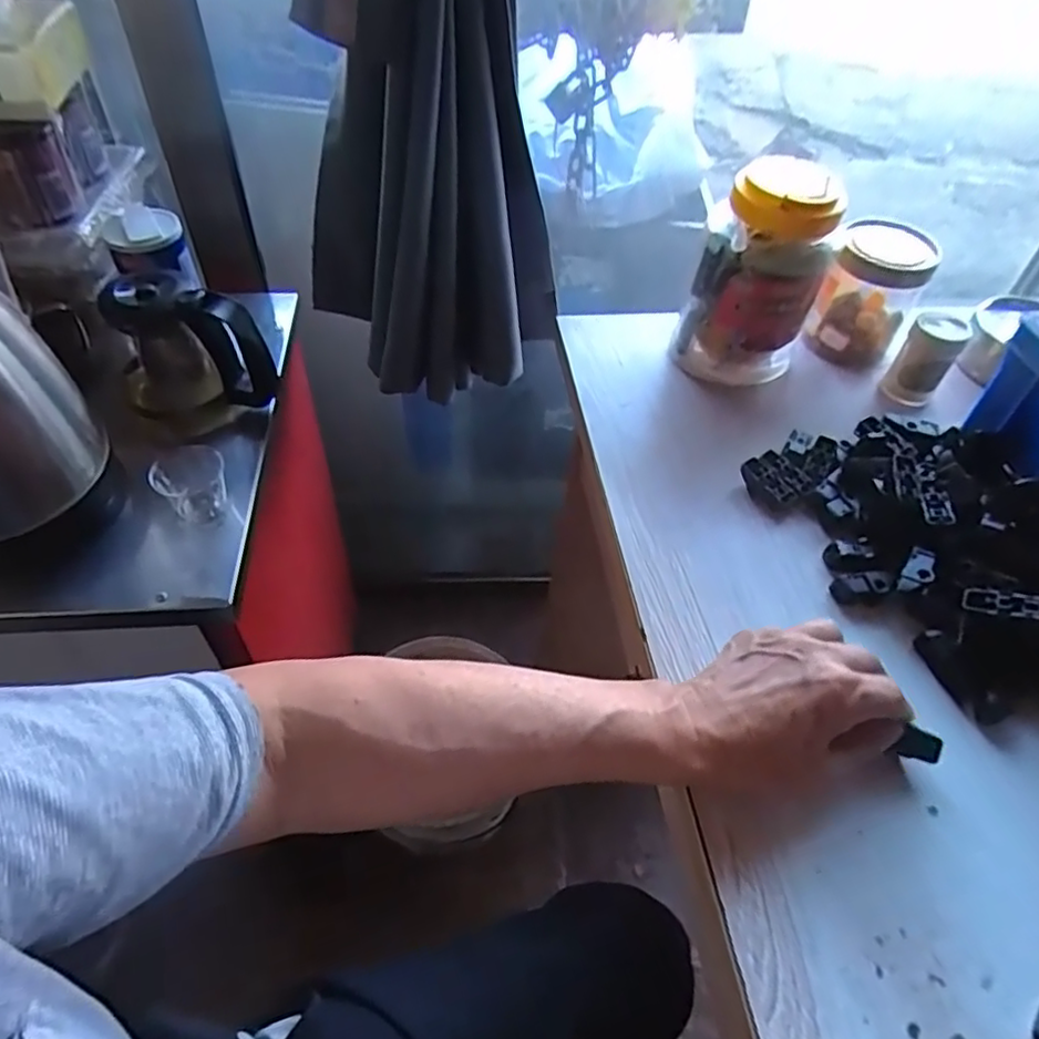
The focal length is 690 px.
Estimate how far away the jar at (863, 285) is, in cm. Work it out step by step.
Endpoints: (900, 222), (841, 366)
Physical span ≈ 14.8 cm
Span in pixels = √((900 − 841)² + (366 − 222)²) = 156 px
Depth = focal length × physical span / span in pixels = 690 × 14.8 / 156 = 65.5 cm
